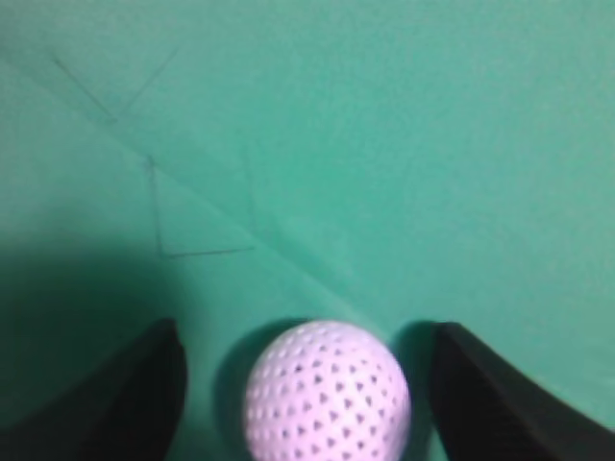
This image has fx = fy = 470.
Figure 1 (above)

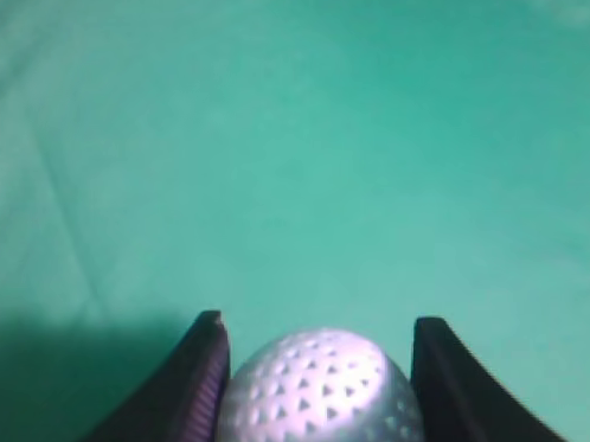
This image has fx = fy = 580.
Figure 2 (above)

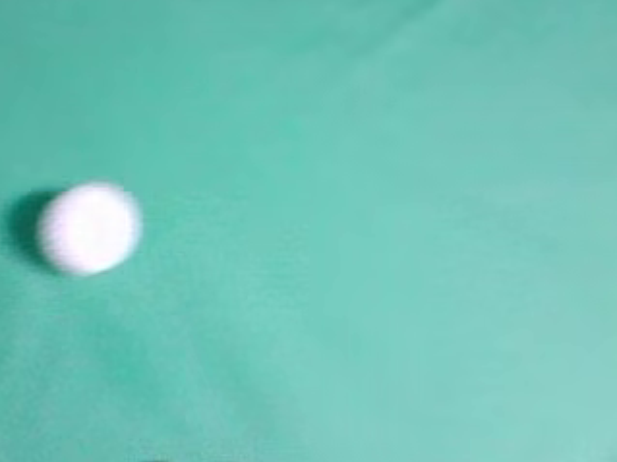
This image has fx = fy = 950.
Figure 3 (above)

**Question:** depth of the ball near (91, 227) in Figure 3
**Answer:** The range from the camera to the ball near (91, 227) in Figure 3 is 0.467 m.

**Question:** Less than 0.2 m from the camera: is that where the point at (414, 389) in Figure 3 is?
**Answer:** Nope

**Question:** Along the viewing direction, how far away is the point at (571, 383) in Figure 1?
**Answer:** The point at (571, 383) in Figure 1 appears at a camera distance of 0.127 m.

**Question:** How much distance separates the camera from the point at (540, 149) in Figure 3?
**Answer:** The camera sees the point at (540, 149) in Figure 3 at a depth of 0.509 m.

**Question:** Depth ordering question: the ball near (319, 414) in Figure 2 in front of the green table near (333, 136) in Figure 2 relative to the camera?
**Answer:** Yep

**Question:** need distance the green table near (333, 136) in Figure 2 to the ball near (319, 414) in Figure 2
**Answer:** The estimated distance from the ball near (319, 414) in Figure 2 to the green table near (333, 136) in Figure 2 is 0.197 m.

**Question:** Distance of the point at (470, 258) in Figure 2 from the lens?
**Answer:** The range from the camera to the point at (470, 258) in Figure 2 is 0.231 m.

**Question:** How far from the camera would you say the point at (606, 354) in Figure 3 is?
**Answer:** Relative to the camera, the point at (606, 354) in Figure 3 sits at a depth of 0.464 m.

